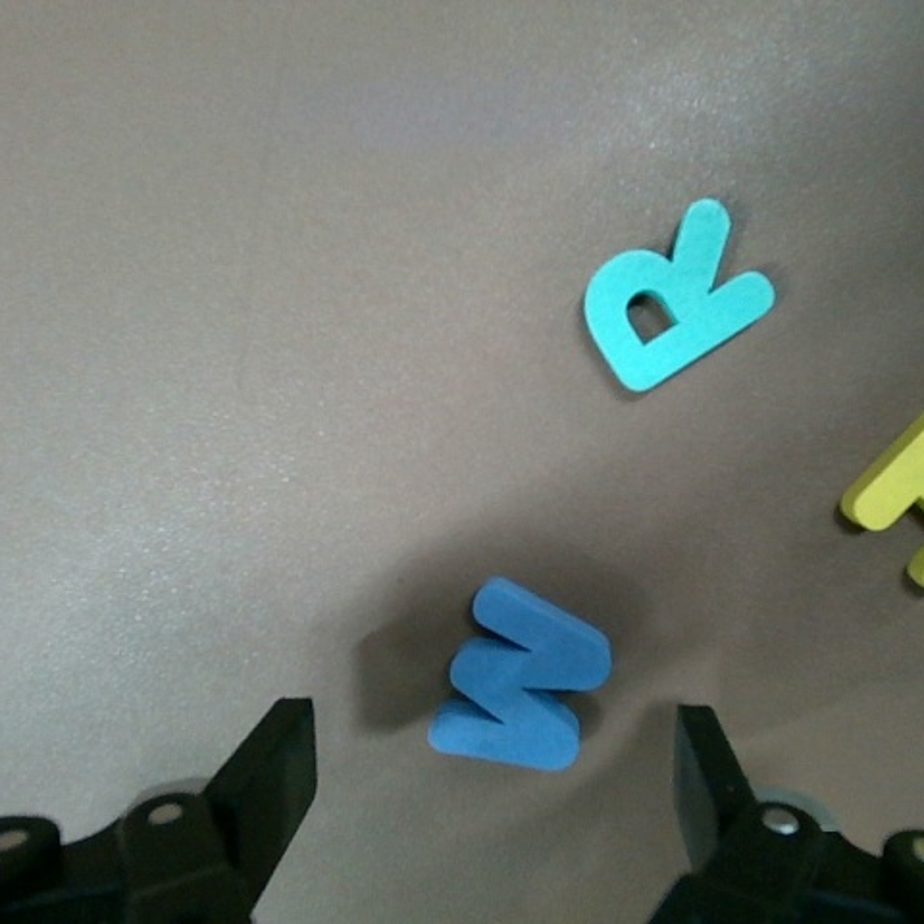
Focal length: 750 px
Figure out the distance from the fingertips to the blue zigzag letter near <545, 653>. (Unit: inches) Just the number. 1.1
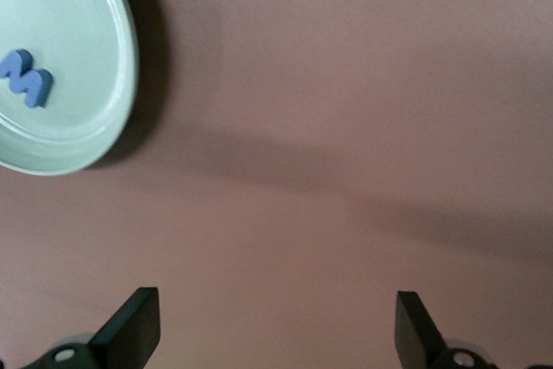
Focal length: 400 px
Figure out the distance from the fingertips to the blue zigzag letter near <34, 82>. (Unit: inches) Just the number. 9.9
